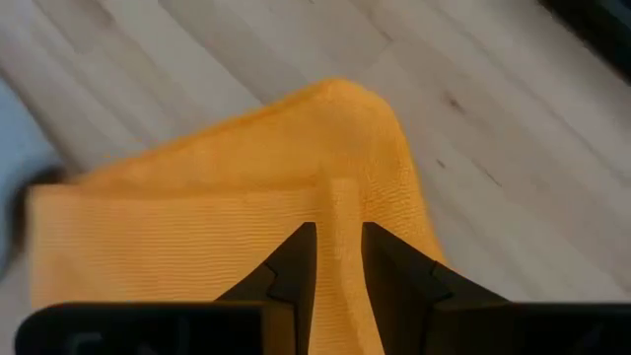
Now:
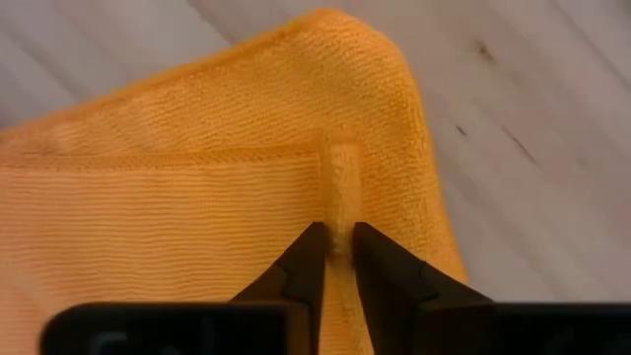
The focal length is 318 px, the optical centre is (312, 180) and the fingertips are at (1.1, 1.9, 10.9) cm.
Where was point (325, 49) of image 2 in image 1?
[333, 107]
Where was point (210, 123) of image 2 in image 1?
[250, 160]
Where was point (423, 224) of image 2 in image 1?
[414, 236]
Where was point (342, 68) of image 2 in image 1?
[346, 120]
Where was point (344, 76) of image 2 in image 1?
[348, 126]
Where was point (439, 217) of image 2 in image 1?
[426, 231]
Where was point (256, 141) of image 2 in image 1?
[283, 176]
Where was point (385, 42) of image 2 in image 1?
[378, 100]
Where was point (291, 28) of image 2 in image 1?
[307, 92]
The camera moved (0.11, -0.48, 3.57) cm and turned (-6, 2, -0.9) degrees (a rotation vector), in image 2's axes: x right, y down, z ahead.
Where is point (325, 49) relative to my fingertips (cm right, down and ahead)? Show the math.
Match in image 1: (333, 107)
Lens distortion: small
Without the rotation = (333, 107) rotated by (6, -2, 0.9) degrees = (324, 71)
Parallax in y = 71 - 49 = 22 px
Pixels from centre = 71 - 180 = -109 px
Depth = (focal length * move down - pixels from centre * move ahead) / parallax = (318 * (-0.48) - (-109) * 3.57) / 22 = (-152.64 - (-389.13)) / 22 = 236.49 / 22 = 10.7 cm
Right of the camera = (x - centre x) * depth / focal length = (325 - 312) * 10.7 / 318 = 0.4 cm
Down from the camera = (y - centre y) * depth / focal length = (49 - 180) * 10.7 / 318 = -4.4 cm
From the fingertips = (right, down, depth) - fingertips = (0.4, -4.4, 10.7) - (1.1, 1.9, 10.9) = (-0.7, -6.3, -0.2) cm
Between the fingers? no
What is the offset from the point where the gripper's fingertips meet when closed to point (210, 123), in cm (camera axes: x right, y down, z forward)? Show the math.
Match in image 1: (250, 160)
Lens distortion: small
Without the rotation = (250, 160) rotated by (6, -2, 0.9) degrees = (238, 125)
Parallax in x = 238 - 210 = 28 px
Pixels from centre = 238 - 312 = -74 px
Depth = (focal length * move right - pixels from centre * move ahead) / parallax = (318 * 0.11 - (-74) * 3.57) / 28 = (34.98 - (-264.18)) / 28 = 299.16 / 28 = 10.7 cm
Right of the camera = (x - centre x) * depth / focal length = (210 - 312) * 10.7 / 318 = -3.4 cm
Down from the camera = (y - centre y) * depth / focal length = (123 - 180) * 10.7 / 318 = -1.9 cm
From the fingertips = (right, down, depth) - fingertips = (-3.4, -1.9, 10.7) - (1.1, 1.9, 10.9) = (-4.5, -3.8, -0.2) cm
Between the fingers? no
